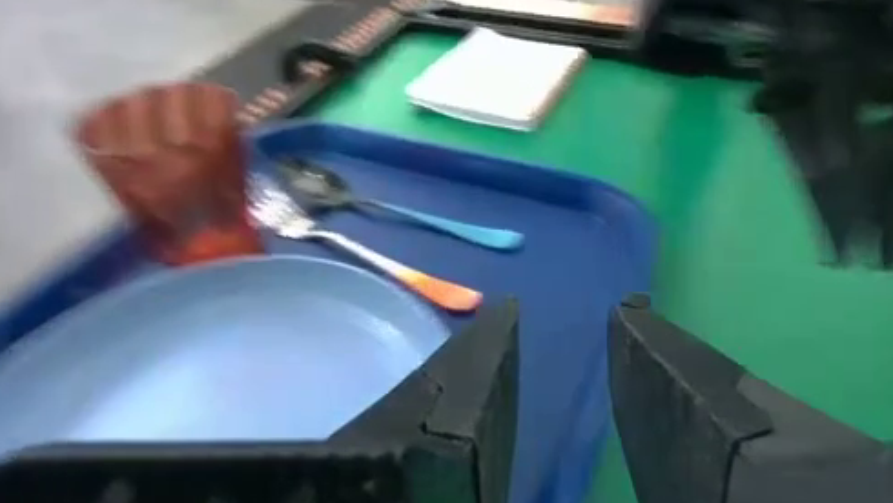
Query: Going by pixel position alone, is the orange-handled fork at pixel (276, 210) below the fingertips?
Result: nope
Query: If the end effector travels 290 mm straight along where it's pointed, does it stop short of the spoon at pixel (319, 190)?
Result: yep
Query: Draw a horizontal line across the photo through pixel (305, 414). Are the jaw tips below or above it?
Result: above
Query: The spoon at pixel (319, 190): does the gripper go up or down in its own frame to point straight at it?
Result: down
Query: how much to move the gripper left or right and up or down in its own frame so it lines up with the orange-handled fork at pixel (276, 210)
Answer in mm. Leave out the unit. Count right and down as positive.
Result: [-199, 100]
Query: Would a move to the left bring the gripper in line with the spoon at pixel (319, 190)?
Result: yep
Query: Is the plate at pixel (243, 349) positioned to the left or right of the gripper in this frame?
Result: left
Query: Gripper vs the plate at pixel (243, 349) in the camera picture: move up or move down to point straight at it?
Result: down
